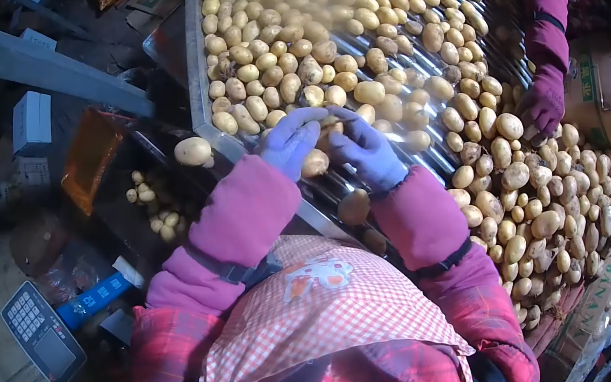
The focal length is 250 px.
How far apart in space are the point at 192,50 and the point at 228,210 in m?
0.328

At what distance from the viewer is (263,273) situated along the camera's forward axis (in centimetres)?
31.3

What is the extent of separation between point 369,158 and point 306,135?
0.081 meters

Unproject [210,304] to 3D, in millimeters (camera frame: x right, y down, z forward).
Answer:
(-104, 127, 247)

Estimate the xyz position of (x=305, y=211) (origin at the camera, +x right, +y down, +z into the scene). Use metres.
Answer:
(0.000, 0.031, 0.383)

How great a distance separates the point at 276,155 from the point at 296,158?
0.023m

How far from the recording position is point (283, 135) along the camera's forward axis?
11.18 inches

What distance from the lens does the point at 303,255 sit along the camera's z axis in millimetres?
359

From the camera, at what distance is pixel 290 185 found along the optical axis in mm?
276

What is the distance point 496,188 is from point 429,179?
10.48 inches

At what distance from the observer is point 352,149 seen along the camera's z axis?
0.299 m

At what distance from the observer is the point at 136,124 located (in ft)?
3.463

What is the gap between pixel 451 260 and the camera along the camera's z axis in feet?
0.923

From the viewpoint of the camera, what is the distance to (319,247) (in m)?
0.365

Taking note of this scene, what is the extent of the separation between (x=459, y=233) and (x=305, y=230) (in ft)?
0.760

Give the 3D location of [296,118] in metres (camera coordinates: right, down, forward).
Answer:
(-0.011, -0.088, 0.297)

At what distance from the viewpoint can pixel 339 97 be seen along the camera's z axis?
1.279 ft

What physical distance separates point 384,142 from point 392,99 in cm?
14.5
